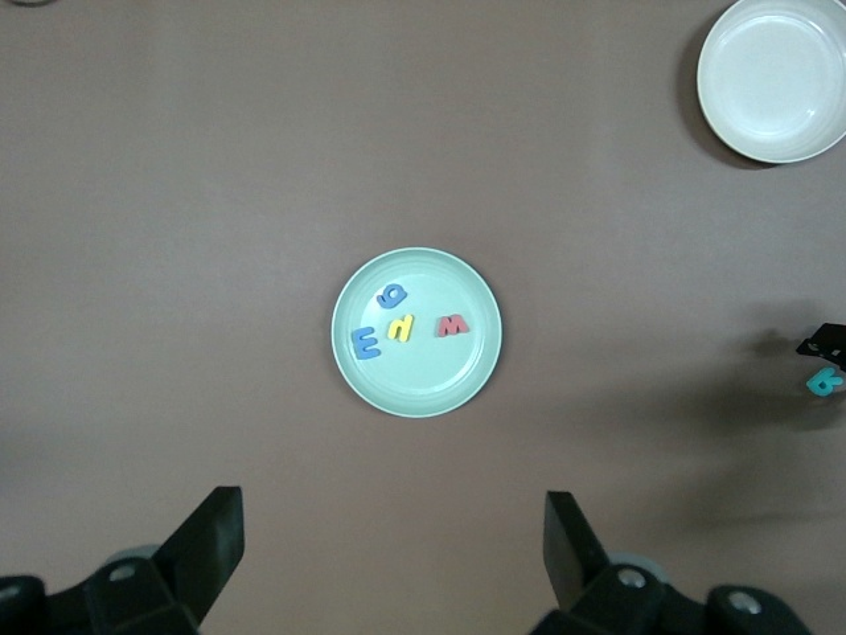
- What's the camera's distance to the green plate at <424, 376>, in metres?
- 0.625 metres.
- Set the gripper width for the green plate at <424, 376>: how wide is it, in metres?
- 0.200 metres.
